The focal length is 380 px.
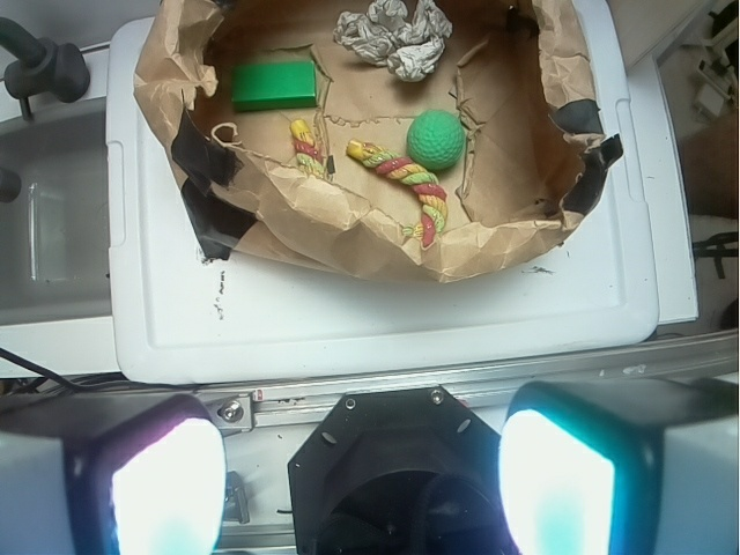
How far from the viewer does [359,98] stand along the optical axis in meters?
0.291

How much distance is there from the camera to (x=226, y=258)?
0.299 metres

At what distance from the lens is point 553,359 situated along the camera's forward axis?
0.973ft

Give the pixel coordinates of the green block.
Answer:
[274, 86]
